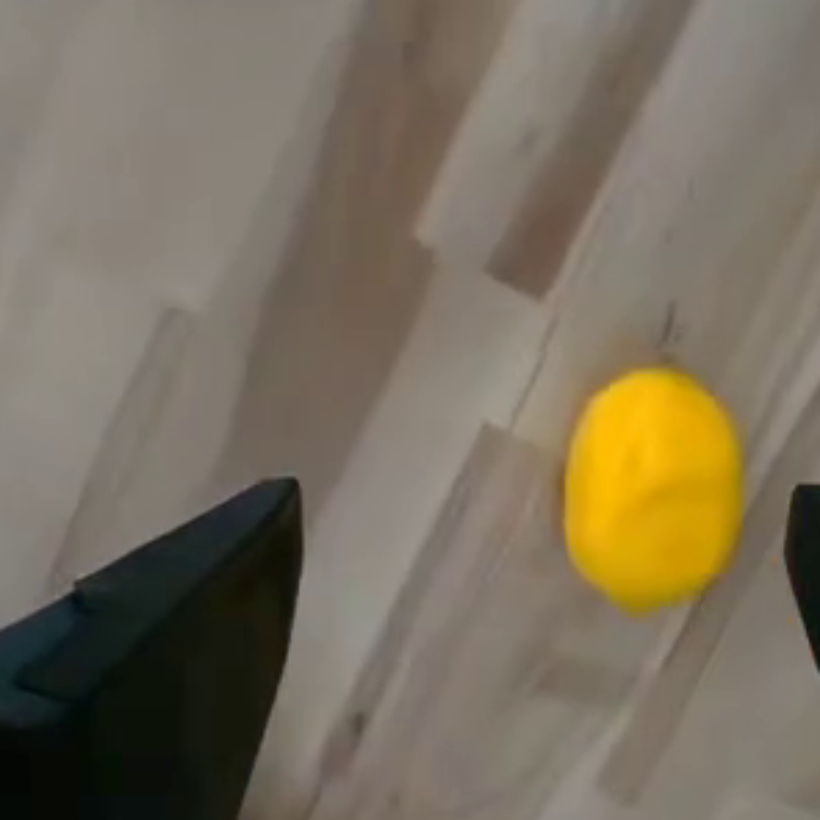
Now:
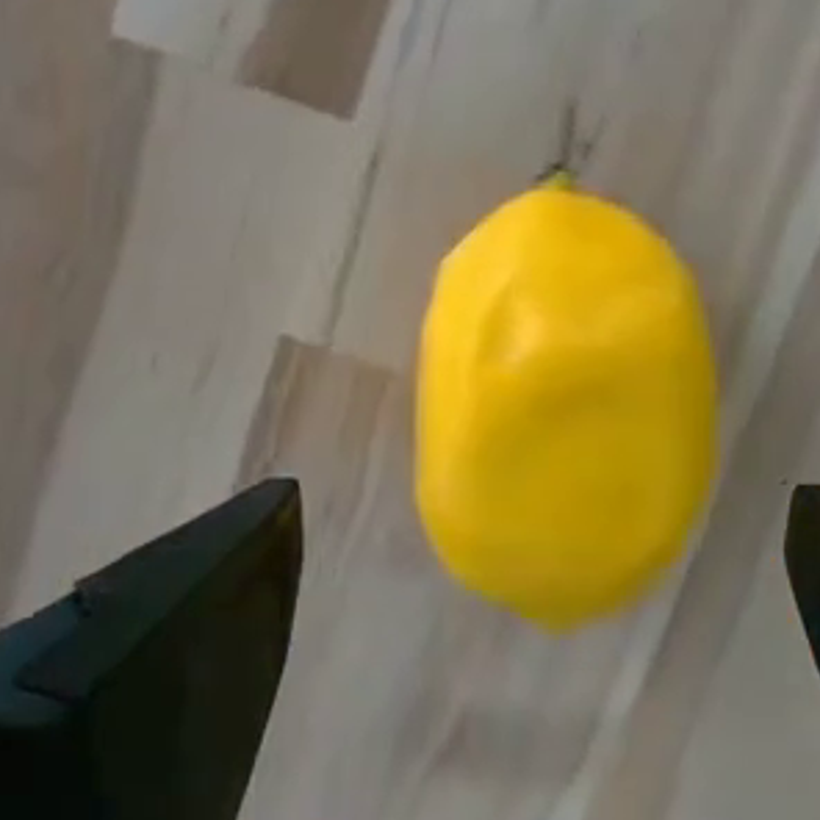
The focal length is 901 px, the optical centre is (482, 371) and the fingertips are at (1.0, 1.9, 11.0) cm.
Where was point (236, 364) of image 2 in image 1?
[456, 436]
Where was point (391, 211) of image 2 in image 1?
[560, 356]
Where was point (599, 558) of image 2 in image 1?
[673, 579]
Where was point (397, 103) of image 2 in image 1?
[571, 294]
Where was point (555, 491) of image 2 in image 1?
[656, 541]
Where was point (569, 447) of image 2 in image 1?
[664, 515]
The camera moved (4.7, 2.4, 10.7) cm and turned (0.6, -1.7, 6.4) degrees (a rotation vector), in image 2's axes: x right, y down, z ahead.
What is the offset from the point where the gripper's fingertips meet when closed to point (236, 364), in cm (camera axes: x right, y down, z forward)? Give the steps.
Same point in image 1: (456, 436)
Lens distortion: small
Corrected for the turn = (456, 436) rotated by (-0.6, 1.7, -6.4) degrees = (491, 446)
Shift in x = 491 - 236 = 255 px
Pixels from centre = 491 - 482 = 9 px
Depth = (focal length × move right - pixels from centre × move ahead) / shift = (901 × 4.7 - 9 × 10.7) / 255 = (4234.7 - 96.3) / 255 = 4138.4 / 255 = 16.2 cm
Right of the camera = (x - centre x) × depth / focal length = (236 - 482) × 16.2 / 901 = -4.4 cm
Down from the camera = (y - centre y) × depth / focal length = (364 - 371) × 16.2 / 901 = -0.1 cm
Offset = (right, down, depth) - fingertips = (-4.4, -0.1, 16.2) - (1.0, 1.9, 11.0) = (-5.4, -2.0, 5.2) cm
Between the fingers? no
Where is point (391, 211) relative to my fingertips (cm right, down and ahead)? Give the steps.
Same point in image 1: (560, 356)
Lens distortion: small
Corrected for the turn = (560, 356) rotated by (-0.6, 1.7, -6.4) degrees = (585, 355)
Shift in x = 585 - 391 = 194 px
Pixels from centre = 585 - 482 = 103 px
Depth = (focal length × move right - pixels from centre × move ahead) / shift = (901 × 4.7 - 103 × 10.7) / 194 = (4234.7 - 1102.1) / 194 = 3132.6 / 194 = 16.1 cm
Right of the camera = (x - centre x) × depth / focal length = (391 - 482) × 16.1 / 901 = -1.6 cm
Down from the camera = (y - centre y) × depth / focal length = (211 - 371) × 16.1 / 901 = -2.9 cm
Offset = (right, down, depth) - fingertips = (-1.6, -2.9, 16.1) - (1.0, 1.9, 11.0) = (-2.6, -4.8, 5.1) cm
Between the fingers? no
